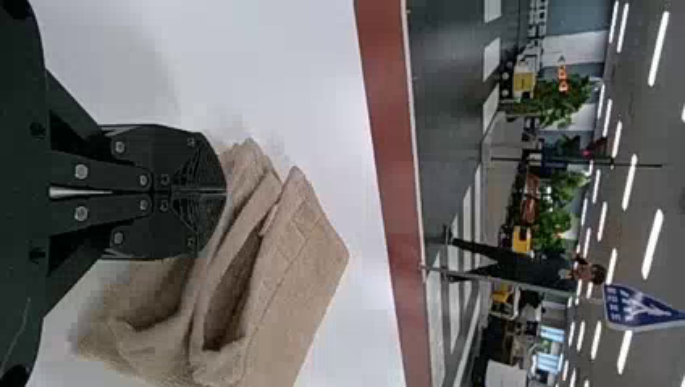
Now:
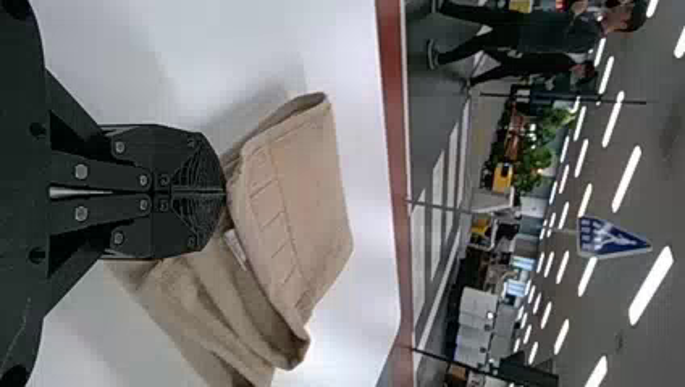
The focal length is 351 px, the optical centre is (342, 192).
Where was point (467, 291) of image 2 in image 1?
[492, 365]
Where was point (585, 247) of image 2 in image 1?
[615, 318]
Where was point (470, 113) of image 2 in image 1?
[482, 178]
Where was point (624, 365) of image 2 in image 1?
out of view
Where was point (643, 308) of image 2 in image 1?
out of view
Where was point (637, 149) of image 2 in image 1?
[659, 212]
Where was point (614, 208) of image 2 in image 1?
[644, 275]
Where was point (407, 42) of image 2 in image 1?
[416, 113]
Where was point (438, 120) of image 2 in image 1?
[450, 184]
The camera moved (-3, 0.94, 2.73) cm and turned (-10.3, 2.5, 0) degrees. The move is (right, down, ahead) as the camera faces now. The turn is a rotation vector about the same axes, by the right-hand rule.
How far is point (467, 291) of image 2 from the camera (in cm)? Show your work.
Same point in image 1: (492, 365)
Lens distortion: small
Without the rotation = (492, 365) rotated by (10.3, -2.5, 0) degrees = (465, 290)
Shift in x = 465 - 467 = -2 px, too small to triangulate
Estimated depth ~ 824.3 cm
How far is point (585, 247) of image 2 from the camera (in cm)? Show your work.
Same point in image 1: (615, 318)
Lens distortion: small
Without the rotation = (615, 318) rotated by (10.3, -2.5, 0) degrees = (580, 248)
Shift in x = 580 - 585 = -5 px, too small to triangulate
Estimated depth ~ 278.0 cm
